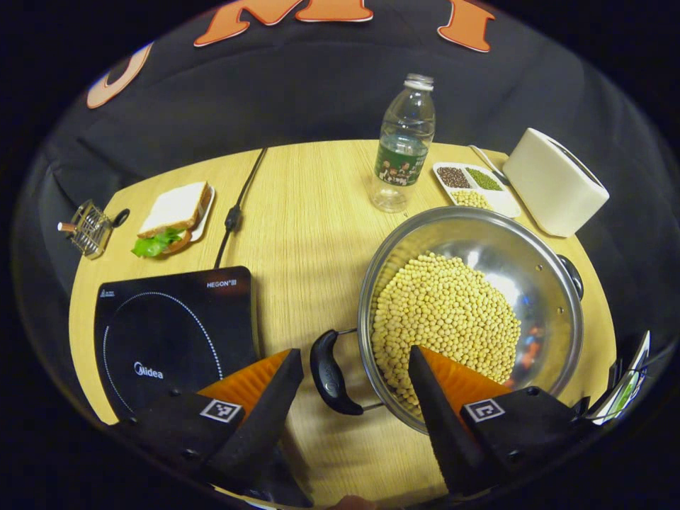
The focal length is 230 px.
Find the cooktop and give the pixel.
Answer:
(171,333)

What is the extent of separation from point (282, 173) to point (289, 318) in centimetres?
29.1

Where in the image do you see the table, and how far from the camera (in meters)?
(309, 212), 0.320 meters

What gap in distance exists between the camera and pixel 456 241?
0.797ft

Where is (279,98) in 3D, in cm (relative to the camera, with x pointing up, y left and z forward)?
(38.4, 13.6, 36.5)

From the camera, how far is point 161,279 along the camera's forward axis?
19.9 centimetres

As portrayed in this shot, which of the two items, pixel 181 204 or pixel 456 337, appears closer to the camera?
pixel 456 337

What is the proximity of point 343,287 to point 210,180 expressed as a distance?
1.167 ft

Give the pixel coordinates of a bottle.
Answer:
[404,145]

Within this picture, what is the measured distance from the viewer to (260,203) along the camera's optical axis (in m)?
0.331

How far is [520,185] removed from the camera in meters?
0.331

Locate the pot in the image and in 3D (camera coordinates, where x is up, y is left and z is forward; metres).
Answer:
(469, 314), at (-0.075, -0.143, 0.213)

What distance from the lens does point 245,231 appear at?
297mm

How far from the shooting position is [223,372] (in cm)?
15.1

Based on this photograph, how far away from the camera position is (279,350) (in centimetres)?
20.8

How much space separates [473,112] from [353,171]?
0.408m

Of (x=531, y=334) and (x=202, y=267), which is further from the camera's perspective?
(x=202, y=267)

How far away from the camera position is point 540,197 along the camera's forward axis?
0.277 meters

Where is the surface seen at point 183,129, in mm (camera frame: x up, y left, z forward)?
(344, 384, 365)

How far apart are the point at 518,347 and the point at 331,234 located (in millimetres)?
292

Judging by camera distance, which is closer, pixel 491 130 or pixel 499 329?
pixel 499 329
